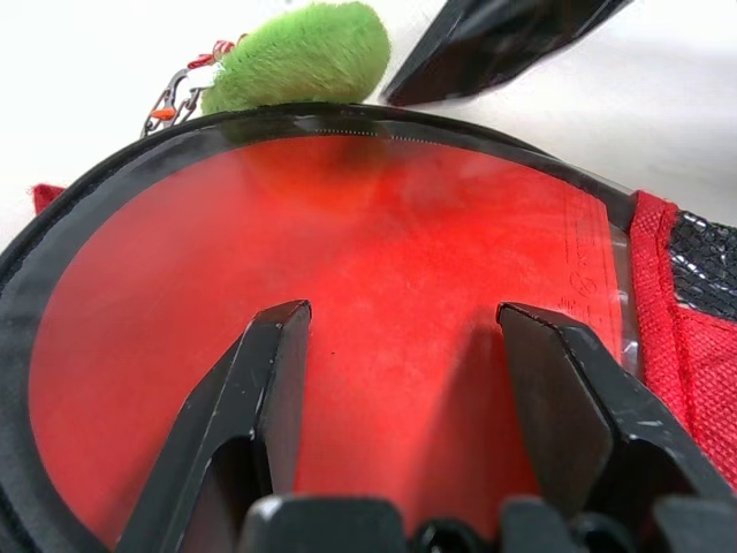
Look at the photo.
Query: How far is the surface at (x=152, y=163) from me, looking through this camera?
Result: approx. 144 mm
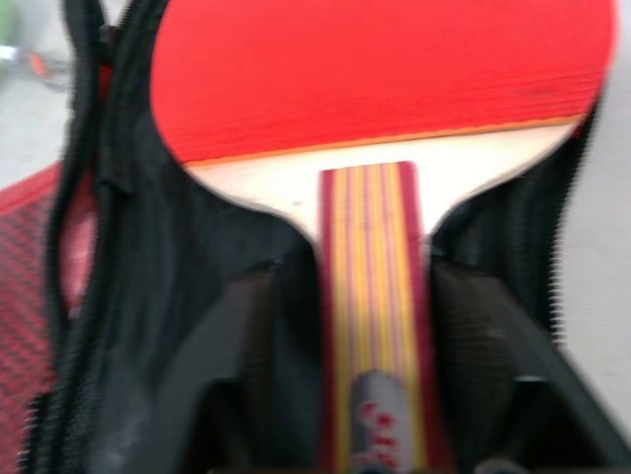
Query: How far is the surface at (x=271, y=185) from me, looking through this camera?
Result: approx. 112 mm
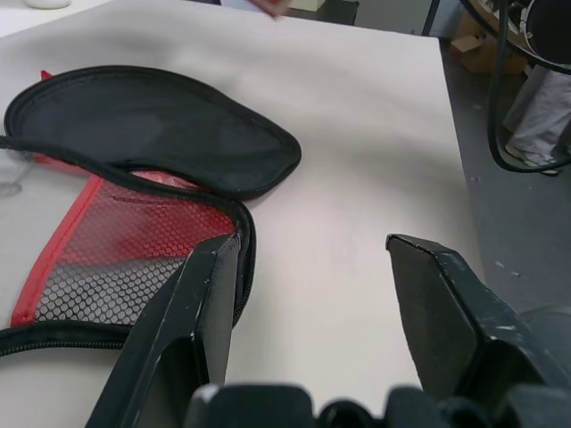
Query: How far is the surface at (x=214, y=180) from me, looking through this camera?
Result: approx. 257 mm
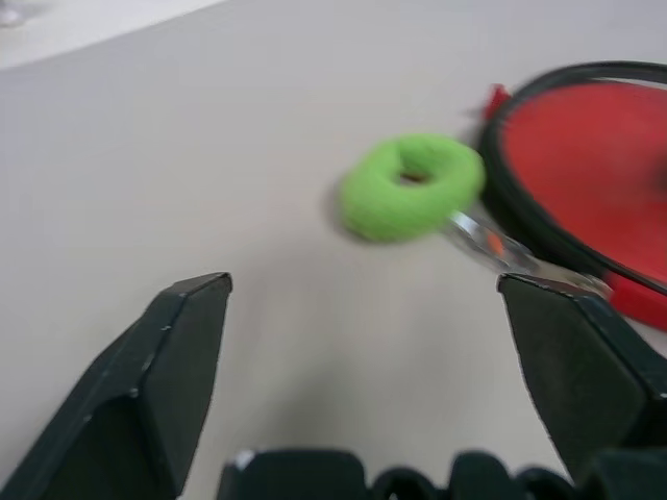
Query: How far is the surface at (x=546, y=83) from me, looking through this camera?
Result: approx. 255 mm
